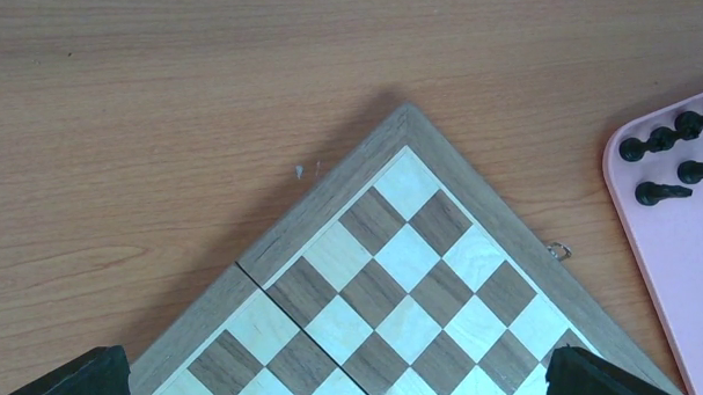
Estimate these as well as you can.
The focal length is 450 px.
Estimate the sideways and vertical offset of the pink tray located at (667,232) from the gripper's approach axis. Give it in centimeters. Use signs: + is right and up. 24.0, -7.9
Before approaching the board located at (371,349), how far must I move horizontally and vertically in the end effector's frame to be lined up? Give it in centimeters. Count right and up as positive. 1.9, -11.2
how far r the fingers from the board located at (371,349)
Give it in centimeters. 17.5
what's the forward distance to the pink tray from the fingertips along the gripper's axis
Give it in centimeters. 22.0
